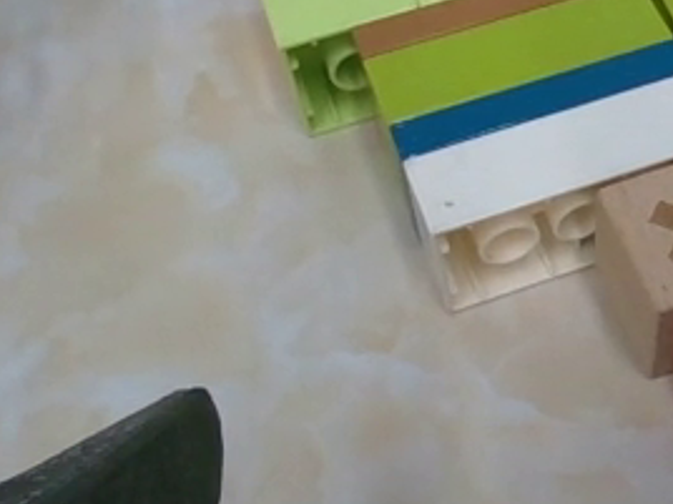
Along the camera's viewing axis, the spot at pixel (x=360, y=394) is 227 mm out.
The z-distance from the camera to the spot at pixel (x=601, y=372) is 218 mm.
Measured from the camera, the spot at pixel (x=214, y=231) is 256 mm away.
